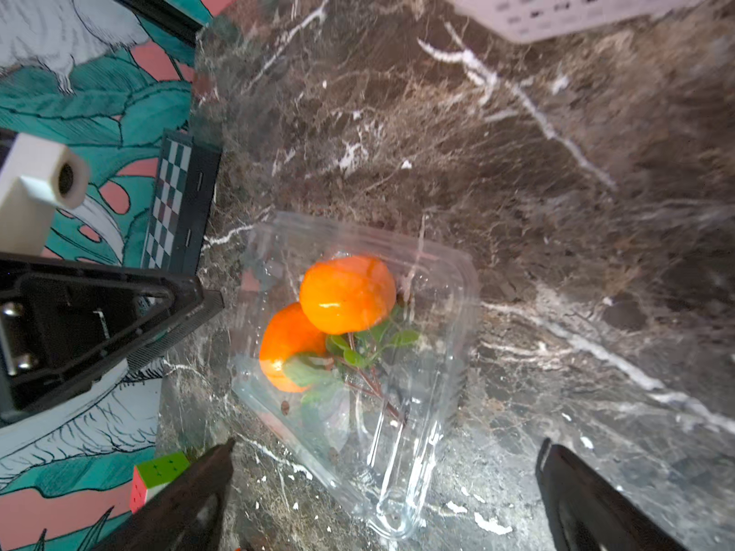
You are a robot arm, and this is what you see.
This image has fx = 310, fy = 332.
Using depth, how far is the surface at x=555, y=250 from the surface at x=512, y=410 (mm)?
Roughly 85 mm
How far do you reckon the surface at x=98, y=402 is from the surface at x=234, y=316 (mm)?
Roughly 337 mm
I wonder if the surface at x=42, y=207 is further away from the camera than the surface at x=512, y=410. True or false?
True
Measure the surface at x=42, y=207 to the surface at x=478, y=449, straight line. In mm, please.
Roughly 290 mm
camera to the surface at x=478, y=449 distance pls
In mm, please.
Roughly 177 mm
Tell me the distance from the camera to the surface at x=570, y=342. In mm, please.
Roughly 151 mm
